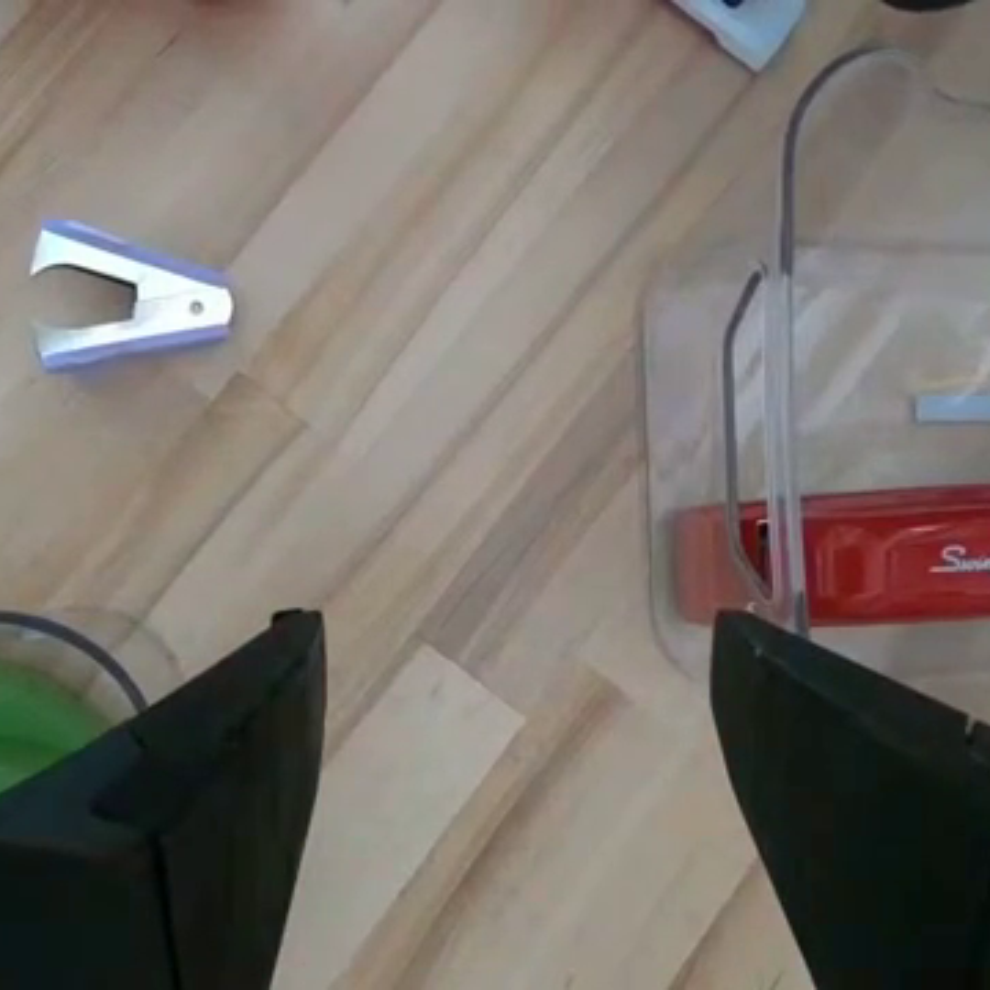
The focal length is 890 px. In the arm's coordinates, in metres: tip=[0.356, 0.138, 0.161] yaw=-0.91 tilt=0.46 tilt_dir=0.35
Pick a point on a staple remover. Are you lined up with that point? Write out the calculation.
Staple remover: at (177, 303)
Going straight down, the gripper lands at: (396, 614)
Error right in the picture ≈ -0.065 m
Error up in the picture ≈ 0.090 m
Picture right, in the arm's axes = (cos(yaw), sin(yaw)) = (cos(-0.91), sin(-0.91)) = (0.614, -0.790)
Picture up, in the arm's axes = (-sin(yaw), cos(yaw)) = (0.790, 0.614)
Move = error right × picture right + error up × picture up = -0.065 × (0.614, -0.790) + 0.090 × (0.790, 0.614) = (0.031, 0.107) m
Target = tip + move = (0.356, 0.138) + (0.031, 0.107) = (0.387, 0.245) m
Distance to move = √(0.031² + 0.107²) = 0.111 m
Lined up (within 0.02 m)? 0.111 ≥ 0.02, so no
